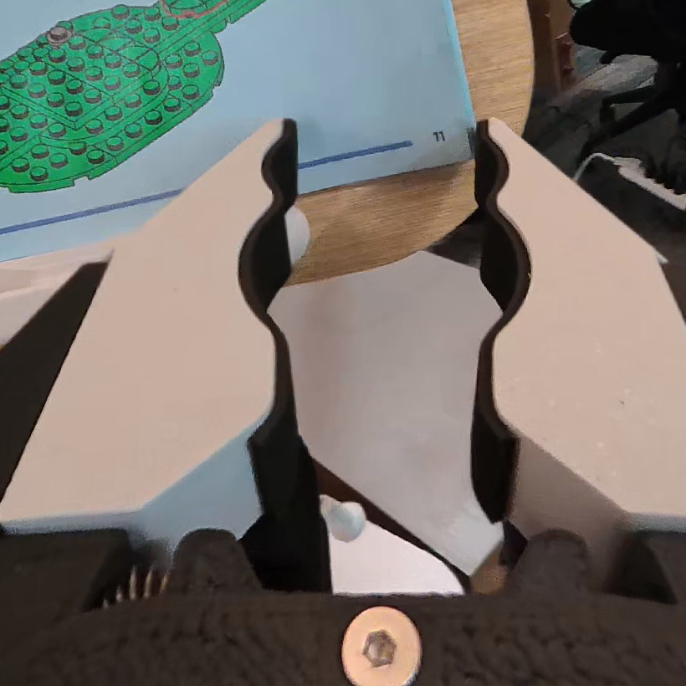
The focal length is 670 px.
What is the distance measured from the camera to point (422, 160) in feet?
0.47

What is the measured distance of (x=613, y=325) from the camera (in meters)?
0.08

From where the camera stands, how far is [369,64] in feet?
0.45

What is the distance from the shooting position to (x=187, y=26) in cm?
13.6

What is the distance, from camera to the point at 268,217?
102mm

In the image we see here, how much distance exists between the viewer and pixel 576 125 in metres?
2.20

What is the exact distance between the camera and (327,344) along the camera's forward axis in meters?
0.39
